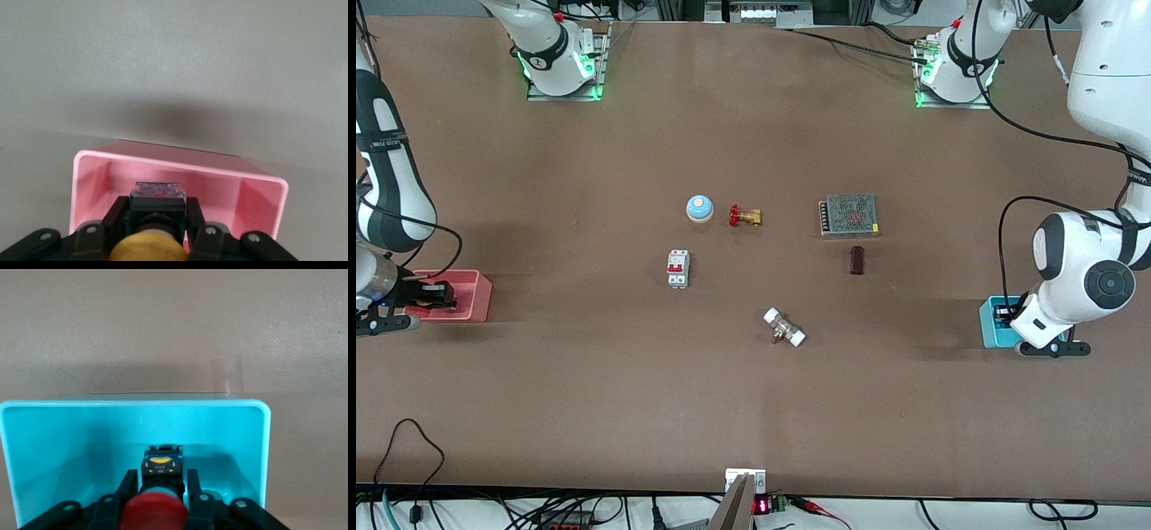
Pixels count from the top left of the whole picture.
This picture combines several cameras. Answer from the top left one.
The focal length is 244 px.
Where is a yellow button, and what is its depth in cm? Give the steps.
Position in the image: (148, 258)
Edge pixels: (111, 251), (185, 251)
Apparent size = 185 - 111 = 74 px
Actual size ~ 3.3 cm
Depth = focal length * actual size / apparent size = 244 * 3.3 / 74 = 10.9 cm
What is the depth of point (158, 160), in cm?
16.7
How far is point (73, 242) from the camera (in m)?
0.114
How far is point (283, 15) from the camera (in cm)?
21.3
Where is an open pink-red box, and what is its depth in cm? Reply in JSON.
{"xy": [174, 163], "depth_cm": 16.5}
